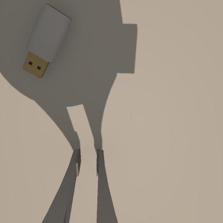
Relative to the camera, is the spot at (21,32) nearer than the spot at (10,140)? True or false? True
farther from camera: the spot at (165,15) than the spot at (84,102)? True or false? False
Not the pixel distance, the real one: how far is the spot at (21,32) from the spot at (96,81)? 5.1 cm
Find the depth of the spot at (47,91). 12.2 cm
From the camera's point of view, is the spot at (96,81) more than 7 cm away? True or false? True
